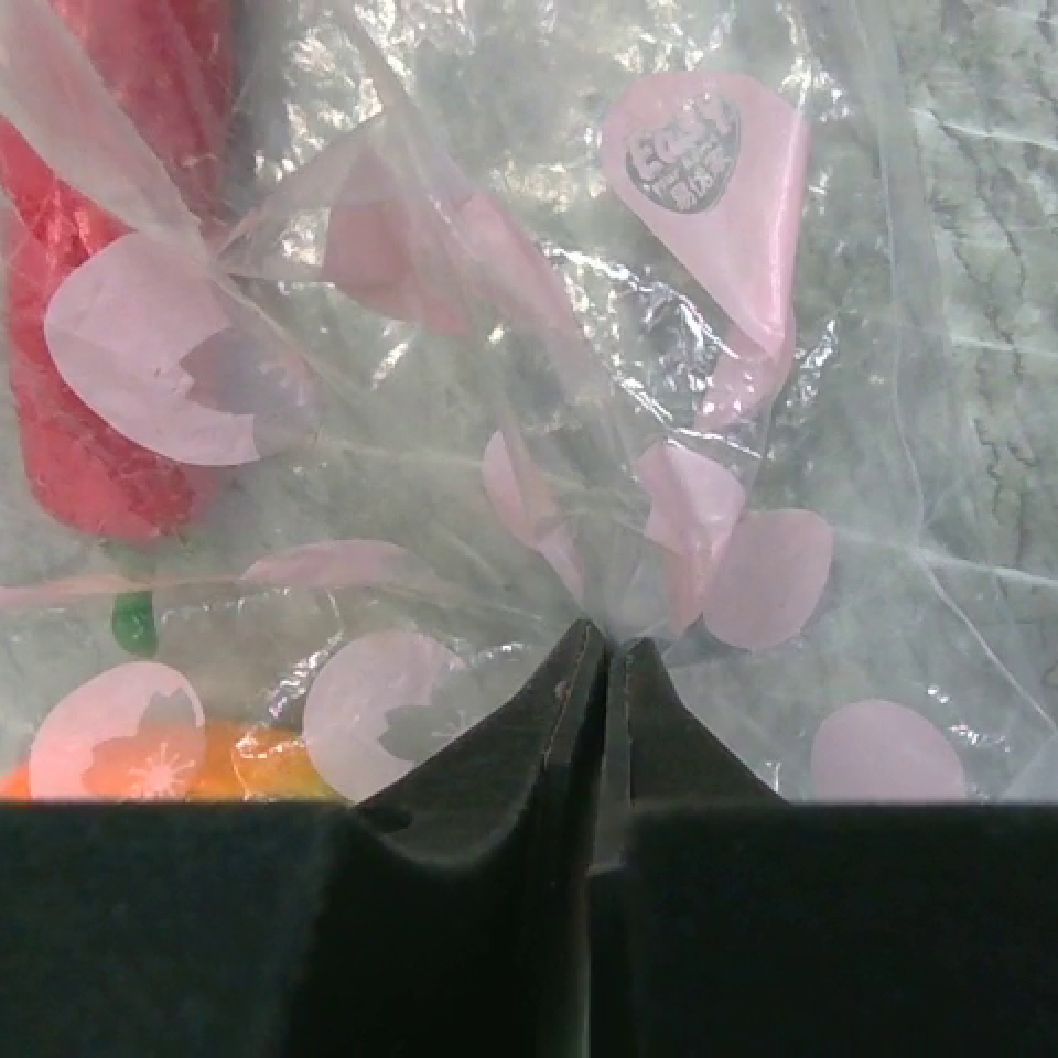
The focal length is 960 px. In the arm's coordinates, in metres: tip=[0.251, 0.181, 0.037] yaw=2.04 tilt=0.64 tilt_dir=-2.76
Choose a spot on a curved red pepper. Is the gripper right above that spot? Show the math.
Curved red pepper: at (109, 486)
Where the gripper would land: (603, 597)
Gap right in the image ~ -0.084 m
Gap up in the image ~ 0.022 m
Image right, in the arm's axes = (cos(yaw), sin(yaw)) = (cos(2.04), sin(2.04)) = (-0.452, 0.892)
Image up, in the arm's axes = (-sin(yaw), cos(yaw)) = (-0.892, -0.452)
Move = gap right * image right + gap up * image up = -0.084 * (-0.452, 0.892) + 0.022 * (-0.892, -0.452) = (0.018, -0.085) m
New position = tip + move = (0.251, 0.181) + (0.018, -0.085) = (0.269, 0.096) m
Distance to move = sqrt(0.018**2 + (-0.085)**2) = 0.087 m
Lined up (within 0.02 m)? 0.087 >= 0.02, so no
